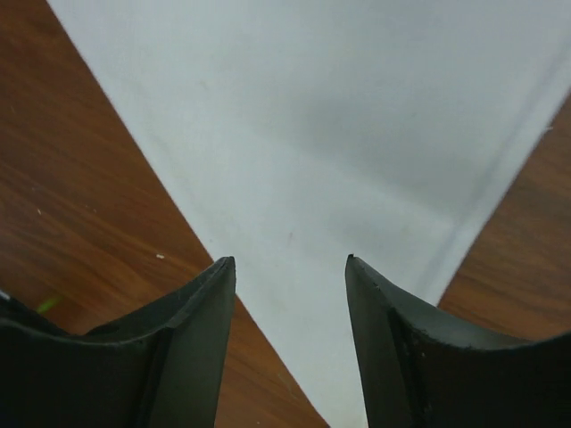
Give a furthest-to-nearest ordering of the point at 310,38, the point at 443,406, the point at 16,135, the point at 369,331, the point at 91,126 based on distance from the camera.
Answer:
the point at 16,135 → the point at 91,126 → the point at 310,38 → the point at 369,331 → the point at 443,406

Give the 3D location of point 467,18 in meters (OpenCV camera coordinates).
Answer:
(0.074, -0.085, 0.147)

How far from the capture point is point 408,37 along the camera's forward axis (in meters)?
0.158

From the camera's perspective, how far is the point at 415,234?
201mm

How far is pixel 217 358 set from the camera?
0.111 m

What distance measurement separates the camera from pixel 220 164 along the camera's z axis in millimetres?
231

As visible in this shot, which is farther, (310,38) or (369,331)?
(310,38)

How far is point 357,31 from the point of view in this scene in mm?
165

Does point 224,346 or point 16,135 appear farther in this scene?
point 16,135

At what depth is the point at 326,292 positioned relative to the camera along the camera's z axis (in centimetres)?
24.7

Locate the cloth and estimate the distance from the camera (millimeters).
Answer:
(339,117), 187 millimeters

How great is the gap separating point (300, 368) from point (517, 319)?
171 millimetres

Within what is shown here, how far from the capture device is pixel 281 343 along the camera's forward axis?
11.46 inches

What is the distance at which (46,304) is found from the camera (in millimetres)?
443

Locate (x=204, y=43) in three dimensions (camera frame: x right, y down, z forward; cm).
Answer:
(-5.0, -10.0, 19.6)

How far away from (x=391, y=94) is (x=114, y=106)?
18.9 cm

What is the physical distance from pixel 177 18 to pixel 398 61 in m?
0.125
